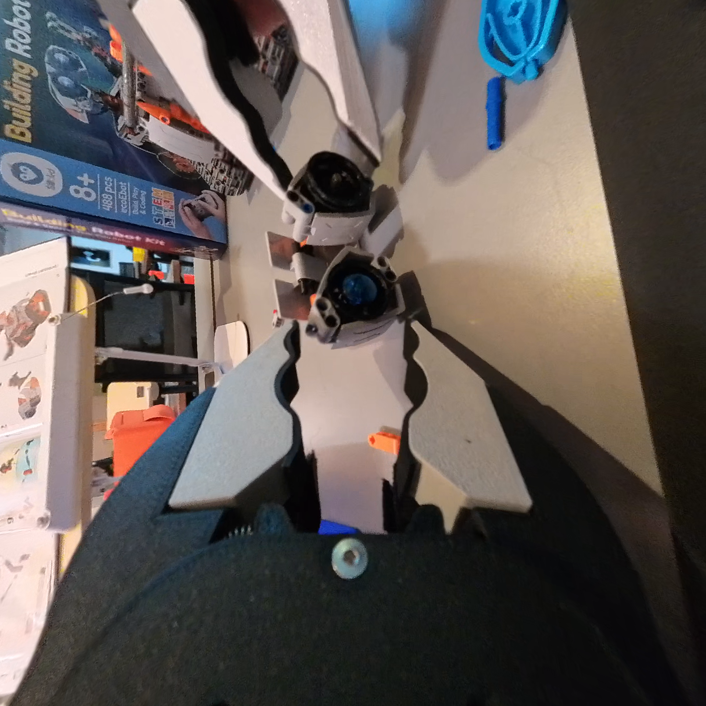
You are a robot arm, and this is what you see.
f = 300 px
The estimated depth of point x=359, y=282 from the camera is 13.3 centimeters.
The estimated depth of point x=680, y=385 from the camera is 7.1 centimeters.
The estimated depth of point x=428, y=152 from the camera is 14.3 centimeters.
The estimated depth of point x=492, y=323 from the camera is 12.0 centimeters.
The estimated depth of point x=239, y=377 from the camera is 9.6 centimeters.
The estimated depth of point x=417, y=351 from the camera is 10.8 centimeters.
